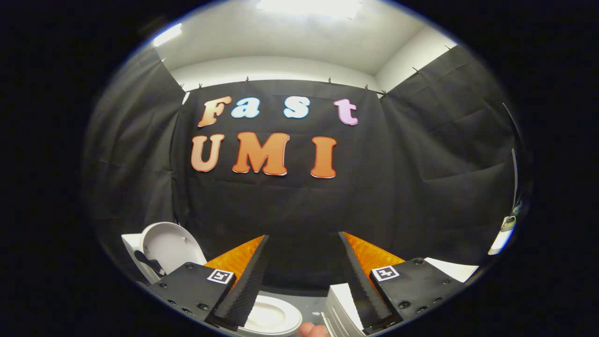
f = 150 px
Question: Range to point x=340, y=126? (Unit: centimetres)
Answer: I'd estimate 115.5 cm.

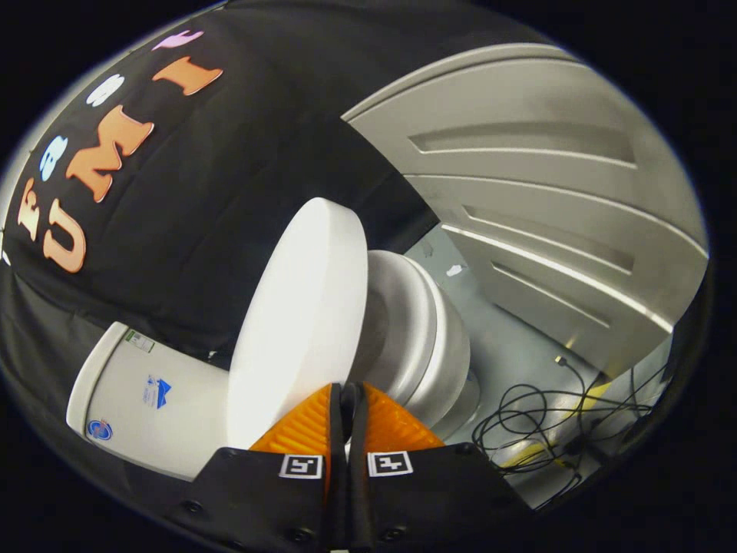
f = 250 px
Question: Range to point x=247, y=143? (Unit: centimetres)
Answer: I'd estimate 69.0 cm.

